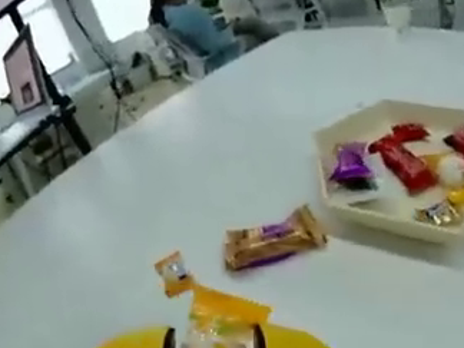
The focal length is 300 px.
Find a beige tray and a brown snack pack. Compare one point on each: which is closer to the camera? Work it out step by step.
Beige tray: at (380, 118), depth ~ 31.7 cm
Brown snack pack: at (254, 247), depth ~ 23.5 cm
Depths: 23.5 < 31.7
Closer: brown snack pack
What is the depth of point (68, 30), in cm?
387.3
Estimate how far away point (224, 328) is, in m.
0.121
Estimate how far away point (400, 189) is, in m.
0.237
